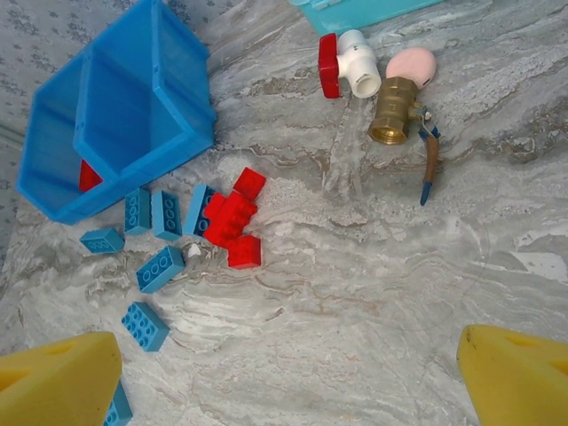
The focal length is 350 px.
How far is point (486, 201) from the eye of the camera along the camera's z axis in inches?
11.48

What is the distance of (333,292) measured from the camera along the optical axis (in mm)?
335

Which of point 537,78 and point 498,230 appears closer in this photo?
point 498,230

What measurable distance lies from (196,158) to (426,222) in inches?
12.97

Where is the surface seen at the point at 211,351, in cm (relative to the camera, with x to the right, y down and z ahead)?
(-8.2, 15.4, 38.4)

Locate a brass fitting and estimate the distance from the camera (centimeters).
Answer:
(395, 98), 32.8 centimeters

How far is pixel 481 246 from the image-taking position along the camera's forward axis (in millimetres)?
283

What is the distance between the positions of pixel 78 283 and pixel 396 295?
1.632 ft

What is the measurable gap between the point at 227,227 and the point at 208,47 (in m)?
0.351

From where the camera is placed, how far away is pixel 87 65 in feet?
1.703

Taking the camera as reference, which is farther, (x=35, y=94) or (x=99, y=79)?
(x=35, y=94)

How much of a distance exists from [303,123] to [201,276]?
224mm

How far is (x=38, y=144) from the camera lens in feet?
1.845

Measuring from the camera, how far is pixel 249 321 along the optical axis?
14.64 inches

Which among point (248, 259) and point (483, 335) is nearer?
point (483, 335)

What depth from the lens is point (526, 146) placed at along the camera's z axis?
0.947 feet

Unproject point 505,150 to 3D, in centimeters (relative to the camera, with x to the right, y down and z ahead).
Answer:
(19.0, -5.4, 29.6)

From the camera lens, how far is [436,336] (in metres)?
0.280
